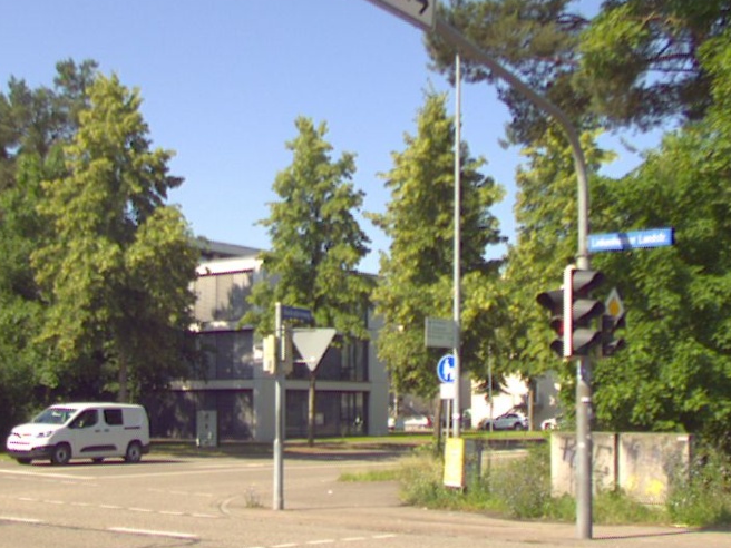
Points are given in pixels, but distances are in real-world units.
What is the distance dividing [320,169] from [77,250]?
45.3 feet

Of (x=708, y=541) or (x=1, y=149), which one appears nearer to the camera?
(x=708, y=541)

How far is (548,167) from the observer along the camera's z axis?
42513 mm

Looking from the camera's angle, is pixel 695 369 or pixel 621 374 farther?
pixel 621 374

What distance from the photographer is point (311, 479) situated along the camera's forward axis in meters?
28.6

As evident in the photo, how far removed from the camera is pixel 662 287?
19229 mm

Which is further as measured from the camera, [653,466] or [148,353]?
[148,353]

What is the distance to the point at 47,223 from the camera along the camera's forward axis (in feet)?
138

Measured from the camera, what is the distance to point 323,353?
63.4ft

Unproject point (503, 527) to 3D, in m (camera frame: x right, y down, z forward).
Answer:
(2.04, 3.71, 16.91)

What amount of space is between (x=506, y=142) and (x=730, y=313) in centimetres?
1175

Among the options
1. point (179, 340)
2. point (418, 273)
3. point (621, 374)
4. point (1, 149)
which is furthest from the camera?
point (1, 149)

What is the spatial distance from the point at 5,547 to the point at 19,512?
5.77 m

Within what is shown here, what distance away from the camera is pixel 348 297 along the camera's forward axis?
4685 centimetres

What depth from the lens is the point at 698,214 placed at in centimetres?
2264

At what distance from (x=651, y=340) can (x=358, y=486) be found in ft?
31.6

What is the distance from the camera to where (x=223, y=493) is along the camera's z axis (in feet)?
77.8

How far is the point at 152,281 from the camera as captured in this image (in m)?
37.1

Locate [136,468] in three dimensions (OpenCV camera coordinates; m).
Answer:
(-6.97, 5.73, 32.92)

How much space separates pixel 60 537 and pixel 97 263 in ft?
77.4

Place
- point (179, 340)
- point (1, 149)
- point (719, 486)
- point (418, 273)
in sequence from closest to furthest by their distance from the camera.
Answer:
point (719, 486) < point (418, 273) < point (179, 340) < point (1, 149)

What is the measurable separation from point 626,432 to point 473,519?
3.51 metres

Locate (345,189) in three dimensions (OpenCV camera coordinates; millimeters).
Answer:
(-903, -3327, 46688)
